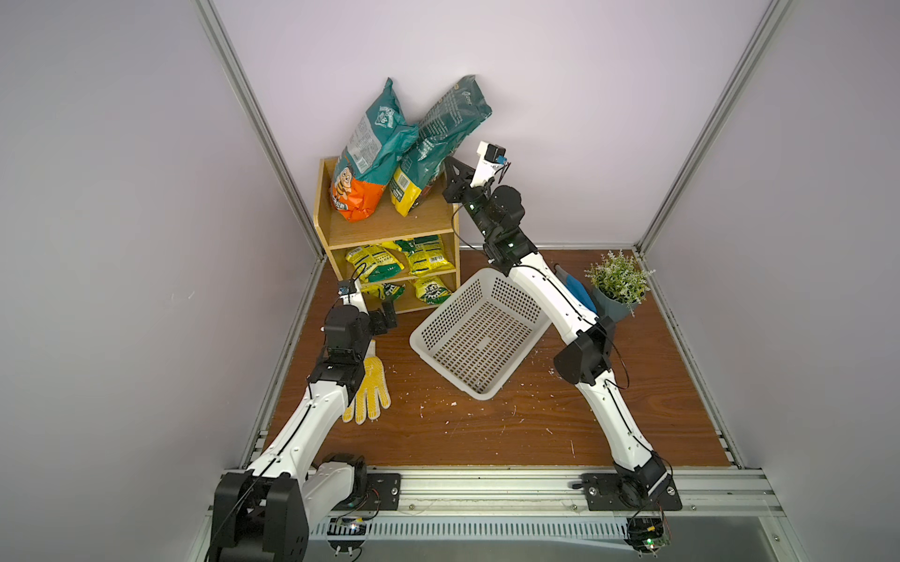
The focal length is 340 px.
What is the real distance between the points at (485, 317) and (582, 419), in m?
0.38
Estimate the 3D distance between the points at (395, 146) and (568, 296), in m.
0.47
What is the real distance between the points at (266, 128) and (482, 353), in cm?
85.2
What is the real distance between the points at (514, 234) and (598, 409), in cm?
37.7
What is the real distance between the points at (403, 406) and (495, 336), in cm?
32.0
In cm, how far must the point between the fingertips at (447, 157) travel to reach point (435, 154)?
3.1
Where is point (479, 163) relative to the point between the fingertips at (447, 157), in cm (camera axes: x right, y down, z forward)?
6.7, 3.5, -6.7
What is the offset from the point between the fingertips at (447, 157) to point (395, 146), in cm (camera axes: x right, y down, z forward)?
-11.0, -1.4, -2.5
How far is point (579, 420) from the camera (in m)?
0.85
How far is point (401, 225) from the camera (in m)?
0.84
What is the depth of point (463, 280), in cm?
99.6
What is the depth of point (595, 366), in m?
0.65
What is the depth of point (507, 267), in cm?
66.3
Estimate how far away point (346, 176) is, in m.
0.77
